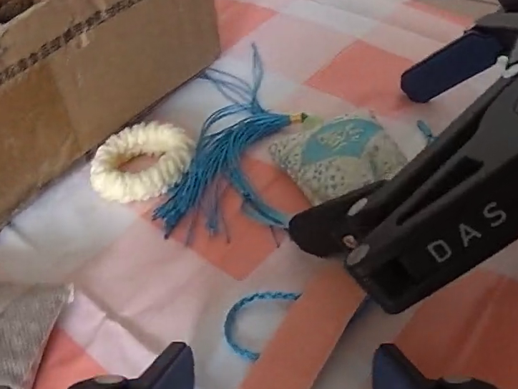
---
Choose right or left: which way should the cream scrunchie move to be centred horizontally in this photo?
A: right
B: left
A

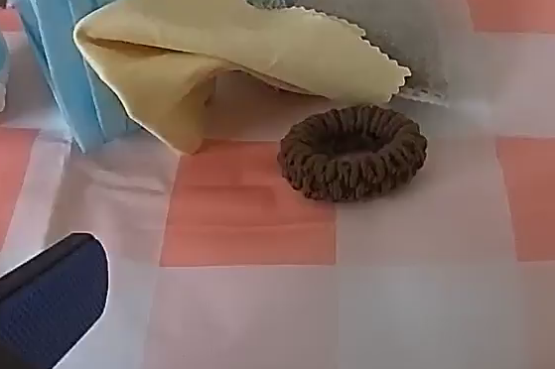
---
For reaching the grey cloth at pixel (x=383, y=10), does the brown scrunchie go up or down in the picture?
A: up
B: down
A

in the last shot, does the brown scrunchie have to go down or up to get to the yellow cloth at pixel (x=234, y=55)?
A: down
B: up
B

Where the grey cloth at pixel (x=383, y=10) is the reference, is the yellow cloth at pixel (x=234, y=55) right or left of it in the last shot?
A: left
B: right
A

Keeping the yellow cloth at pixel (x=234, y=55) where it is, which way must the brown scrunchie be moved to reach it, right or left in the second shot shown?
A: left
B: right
A

